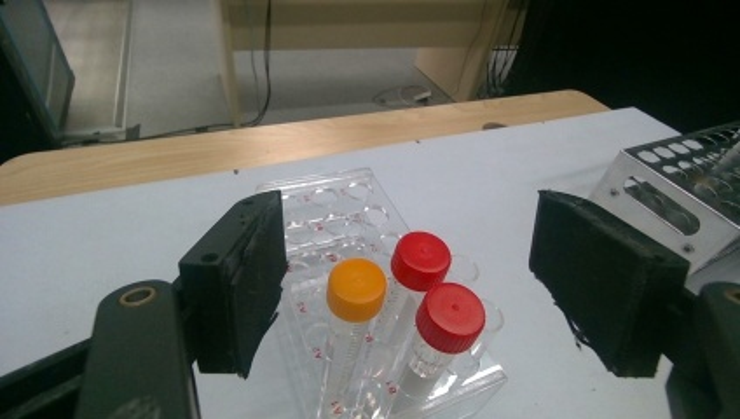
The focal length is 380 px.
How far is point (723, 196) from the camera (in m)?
0.292
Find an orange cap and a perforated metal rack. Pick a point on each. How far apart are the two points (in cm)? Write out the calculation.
Orange cap: at (355, 288), depth: about 13.0 cm
Perforated metal rack: at (669, 185), depth: about 29.9 cm
Difference across the image: about 24.8 cm
Depth difference = 29.9 - 13.0 = 16.9 cm
Straight-line distance = sqrt(difference across the image^2 + depth difference^2) = sqrt(24.8^2 + 16.9^2) = 30.0 cm
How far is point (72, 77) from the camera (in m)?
1.549
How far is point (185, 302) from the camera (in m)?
0.068
